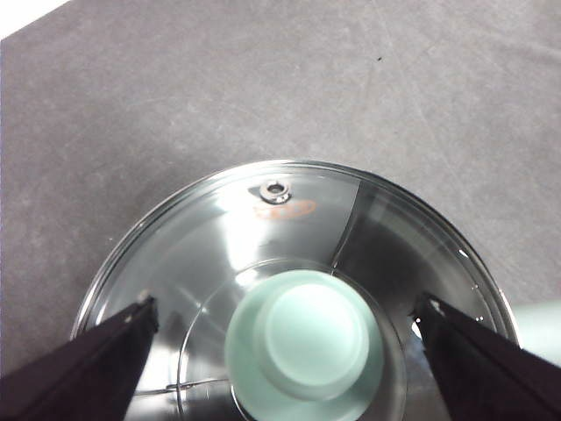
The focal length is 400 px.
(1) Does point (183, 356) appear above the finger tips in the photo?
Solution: no
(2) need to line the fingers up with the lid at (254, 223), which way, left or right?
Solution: left
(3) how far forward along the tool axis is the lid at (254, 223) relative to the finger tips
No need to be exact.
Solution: about 0.07 m
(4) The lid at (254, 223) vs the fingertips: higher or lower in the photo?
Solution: higher
